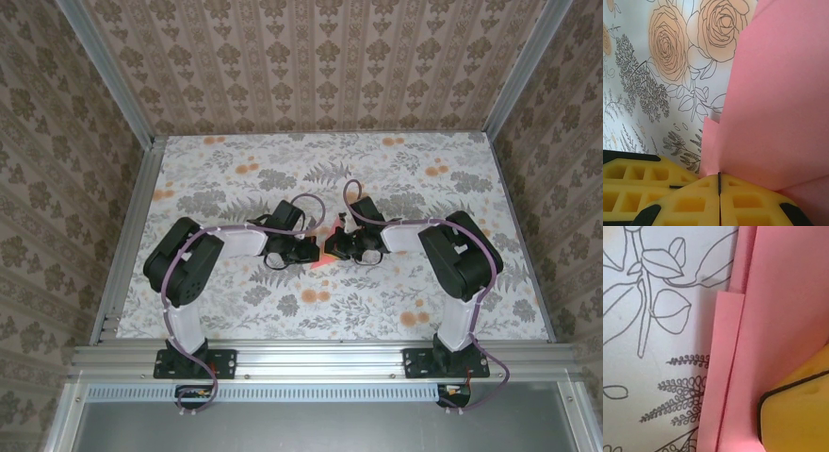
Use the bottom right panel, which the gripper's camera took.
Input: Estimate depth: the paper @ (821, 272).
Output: ~0.102 metres
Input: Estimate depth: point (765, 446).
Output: ~0.090 metres
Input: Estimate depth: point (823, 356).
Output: ~0.098 metres
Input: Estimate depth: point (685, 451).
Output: ~0.084 metres
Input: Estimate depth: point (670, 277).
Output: ~0.077 metres
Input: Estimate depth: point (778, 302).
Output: ~0.093 metres
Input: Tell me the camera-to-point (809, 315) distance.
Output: ~0.100 metres
